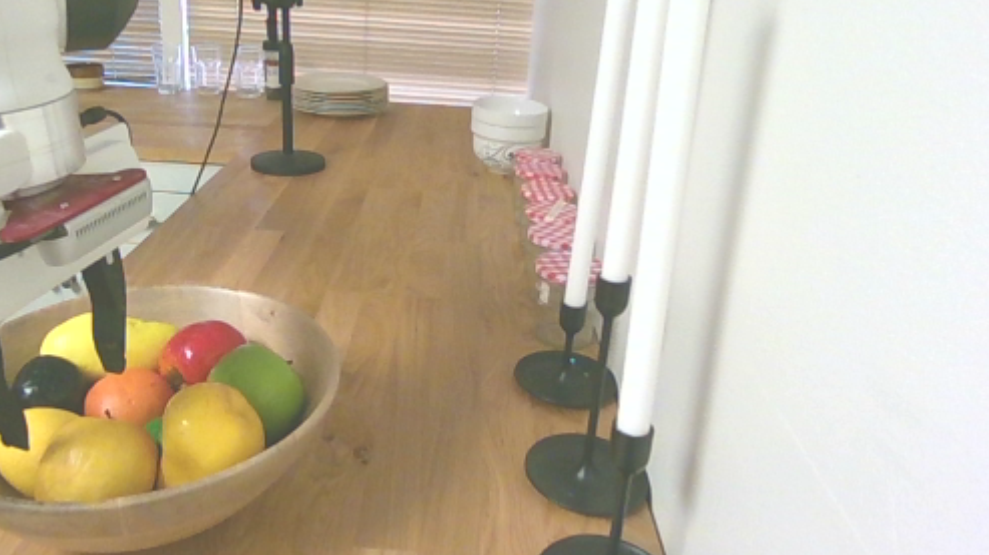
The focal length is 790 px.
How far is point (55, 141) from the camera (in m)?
0.45
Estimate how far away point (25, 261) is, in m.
0.48
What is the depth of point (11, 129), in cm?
43.2
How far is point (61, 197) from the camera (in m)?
0.50
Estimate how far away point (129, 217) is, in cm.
55.6
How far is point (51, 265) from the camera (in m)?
0.50
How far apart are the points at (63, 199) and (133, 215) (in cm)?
6.4
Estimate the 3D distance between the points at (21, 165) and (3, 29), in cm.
7.5
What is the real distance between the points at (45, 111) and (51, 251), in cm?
9.9
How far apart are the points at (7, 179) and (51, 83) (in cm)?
6.0
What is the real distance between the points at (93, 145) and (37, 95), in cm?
8.4
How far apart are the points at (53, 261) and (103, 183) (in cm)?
6.4
